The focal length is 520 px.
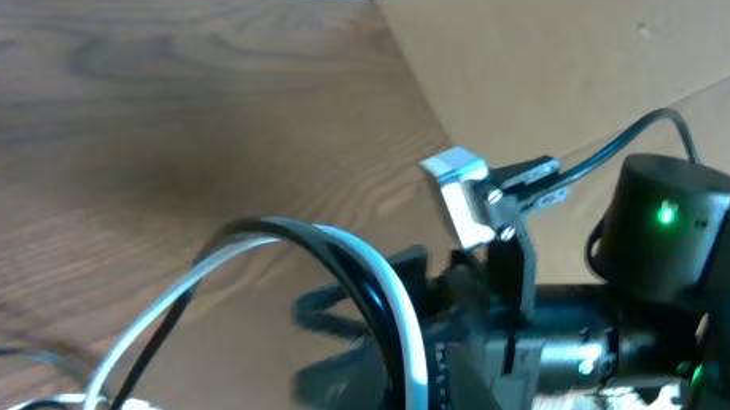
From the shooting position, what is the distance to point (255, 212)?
1.876 feet

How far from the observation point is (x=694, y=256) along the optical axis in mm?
227

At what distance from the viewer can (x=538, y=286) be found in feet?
0.875

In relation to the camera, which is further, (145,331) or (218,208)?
(218,208)

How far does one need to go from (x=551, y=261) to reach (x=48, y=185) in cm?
73.8

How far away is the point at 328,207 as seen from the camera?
650 mm

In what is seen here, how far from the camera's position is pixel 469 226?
9.38 inches

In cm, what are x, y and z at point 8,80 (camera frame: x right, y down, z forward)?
(-29.3, -10.4, 45.3)

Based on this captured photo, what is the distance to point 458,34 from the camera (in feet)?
2.783

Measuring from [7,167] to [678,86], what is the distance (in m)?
0.774

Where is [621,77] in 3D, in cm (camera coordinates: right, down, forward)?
(37.8, -18.9, 72.1)

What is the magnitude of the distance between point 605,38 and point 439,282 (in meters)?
0.600

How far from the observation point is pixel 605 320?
254mm

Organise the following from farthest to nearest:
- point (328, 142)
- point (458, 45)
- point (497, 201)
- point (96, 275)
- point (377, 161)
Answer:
1. point (458, 45)
2. point (377, 161)
3. point (328, 142)
4. point (96, 275)
5. point (497, 201)

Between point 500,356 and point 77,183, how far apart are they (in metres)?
0.393

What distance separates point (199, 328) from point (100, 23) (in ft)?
1.036

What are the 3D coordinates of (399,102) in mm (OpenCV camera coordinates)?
(60, -170, 851)

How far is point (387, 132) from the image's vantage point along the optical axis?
792 millimetres

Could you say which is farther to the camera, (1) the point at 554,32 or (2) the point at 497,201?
(1) the point at 554,32

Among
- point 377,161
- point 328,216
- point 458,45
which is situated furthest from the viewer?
point 458,45

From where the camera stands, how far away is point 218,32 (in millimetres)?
632

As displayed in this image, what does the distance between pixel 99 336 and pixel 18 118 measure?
0.190 m

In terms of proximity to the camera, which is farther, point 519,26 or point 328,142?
point 519,26
